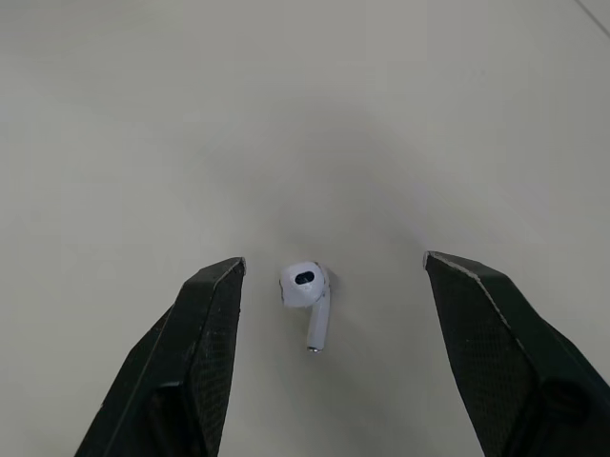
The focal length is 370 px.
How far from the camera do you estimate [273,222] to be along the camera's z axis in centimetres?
12.6

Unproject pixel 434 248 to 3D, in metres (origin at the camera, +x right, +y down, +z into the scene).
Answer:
(0.042, 0.006, 0.123)

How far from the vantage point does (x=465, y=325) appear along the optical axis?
0.078 metres

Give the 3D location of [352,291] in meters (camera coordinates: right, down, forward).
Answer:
(0.015, 0.020, 0.120)

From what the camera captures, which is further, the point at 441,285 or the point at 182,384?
the point at 441,285

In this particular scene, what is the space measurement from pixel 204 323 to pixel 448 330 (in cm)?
5.6

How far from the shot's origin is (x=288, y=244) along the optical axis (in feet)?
0.406

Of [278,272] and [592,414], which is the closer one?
[592,414]

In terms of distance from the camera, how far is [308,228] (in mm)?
125

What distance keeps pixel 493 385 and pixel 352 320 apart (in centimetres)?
5.3

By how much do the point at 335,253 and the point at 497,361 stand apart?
0.064 meters

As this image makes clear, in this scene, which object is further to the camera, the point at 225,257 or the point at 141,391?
the point at 225,257

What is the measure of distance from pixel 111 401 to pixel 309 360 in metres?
0.064

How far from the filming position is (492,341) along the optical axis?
0.068m

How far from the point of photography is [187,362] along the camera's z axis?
0.061 meters

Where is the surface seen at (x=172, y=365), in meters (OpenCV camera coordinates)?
(-0.022, 0.022, 0.060)

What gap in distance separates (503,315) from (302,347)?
6.4 cm

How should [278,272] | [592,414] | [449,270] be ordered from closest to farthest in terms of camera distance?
[592,414]
[449,270]
[278,272]

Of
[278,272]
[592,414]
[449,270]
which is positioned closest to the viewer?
[592,414]

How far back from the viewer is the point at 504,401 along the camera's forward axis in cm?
6.4

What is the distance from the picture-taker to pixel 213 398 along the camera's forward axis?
0.225 feet

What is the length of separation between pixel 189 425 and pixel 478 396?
0.178 ft

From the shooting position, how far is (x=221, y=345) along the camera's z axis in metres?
0.076
